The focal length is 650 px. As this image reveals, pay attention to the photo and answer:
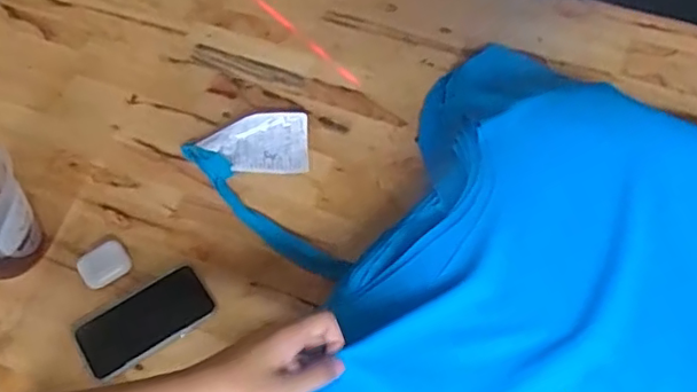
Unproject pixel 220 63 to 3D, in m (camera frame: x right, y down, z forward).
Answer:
(-0.175, -0.180, 0.898)

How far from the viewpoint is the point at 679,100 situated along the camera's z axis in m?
0.860

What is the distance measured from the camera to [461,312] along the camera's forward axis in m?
0.549

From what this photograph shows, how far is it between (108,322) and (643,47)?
767mm

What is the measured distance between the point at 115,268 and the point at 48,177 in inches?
6.47

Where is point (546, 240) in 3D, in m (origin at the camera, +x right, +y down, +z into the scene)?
(0.179, 0.041, 0.599)

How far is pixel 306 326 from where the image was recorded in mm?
497

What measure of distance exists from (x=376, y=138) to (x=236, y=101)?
0.190m

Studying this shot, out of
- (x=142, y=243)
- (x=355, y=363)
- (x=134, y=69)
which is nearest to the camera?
(x=355, y=363)

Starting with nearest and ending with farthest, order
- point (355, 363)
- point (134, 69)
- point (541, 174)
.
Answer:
point (355, 363)
point (541, 174)
point (134, 69)

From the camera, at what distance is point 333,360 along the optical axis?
1.627 feet

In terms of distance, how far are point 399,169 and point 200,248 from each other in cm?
25.7

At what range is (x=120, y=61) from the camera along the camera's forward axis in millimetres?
888

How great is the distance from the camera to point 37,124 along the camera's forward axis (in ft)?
2.735

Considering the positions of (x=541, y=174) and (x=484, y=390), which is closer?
(x=484, y=390)

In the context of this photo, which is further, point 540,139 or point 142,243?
point 142,243

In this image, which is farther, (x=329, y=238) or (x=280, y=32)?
(x=280, y=32)

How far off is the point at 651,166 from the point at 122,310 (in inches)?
21.98

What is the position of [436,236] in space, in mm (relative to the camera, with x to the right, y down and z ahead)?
(80, 38, 602)

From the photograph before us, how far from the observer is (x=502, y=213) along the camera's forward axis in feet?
2.005

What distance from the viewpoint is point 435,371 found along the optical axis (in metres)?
0.521

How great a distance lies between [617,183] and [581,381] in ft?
0.661

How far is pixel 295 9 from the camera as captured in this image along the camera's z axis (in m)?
0.948
